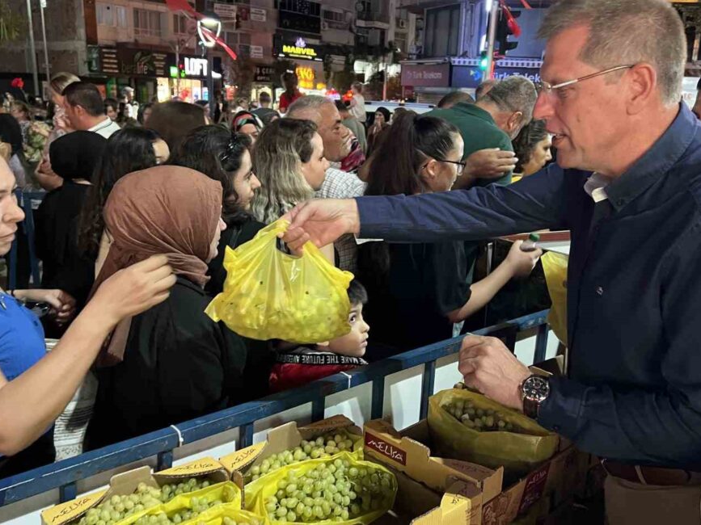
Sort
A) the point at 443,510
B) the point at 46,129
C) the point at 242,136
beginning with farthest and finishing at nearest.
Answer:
the point at 46,129, the point at 242,136, the point at 443,510

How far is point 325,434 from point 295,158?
6.82 feet

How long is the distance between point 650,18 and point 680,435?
3.09 feet

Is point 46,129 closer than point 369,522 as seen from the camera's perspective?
No

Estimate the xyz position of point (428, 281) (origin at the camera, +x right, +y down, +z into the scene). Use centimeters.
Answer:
(36, 9, 286)

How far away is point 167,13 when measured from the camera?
3372 centimetres

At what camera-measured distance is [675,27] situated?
143 cm

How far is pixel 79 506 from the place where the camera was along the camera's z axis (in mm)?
1478

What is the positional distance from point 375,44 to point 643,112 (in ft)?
165

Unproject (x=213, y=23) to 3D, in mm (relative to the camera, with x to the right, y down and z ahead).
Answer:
(-3314, -5765, 14880)

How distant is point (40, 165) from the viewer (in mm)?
5133

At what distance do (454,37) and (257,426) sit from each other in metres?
32.3

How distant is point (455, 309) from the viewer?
9.51 feet

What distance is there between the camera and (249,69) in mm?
35849

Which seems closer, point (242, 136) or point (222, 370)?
point (222, 370)

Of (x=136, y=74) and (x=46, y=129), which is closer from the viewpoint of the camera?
(x=46, y=129)

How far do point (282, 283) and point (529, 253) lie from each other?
1.73 m

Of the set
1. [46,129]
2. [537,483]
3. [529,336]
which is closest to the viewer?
[537,483]

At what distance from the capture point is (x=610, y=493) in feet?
5.59

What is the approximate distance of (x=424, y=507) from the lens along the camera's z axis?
5.65 feet

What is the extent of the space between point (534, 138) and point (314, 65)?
4200 cm

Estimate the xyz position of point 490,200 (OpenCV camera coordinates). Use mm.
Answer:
(465, -206, 2044)

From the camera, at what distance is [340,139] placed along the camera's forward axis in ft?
17.9
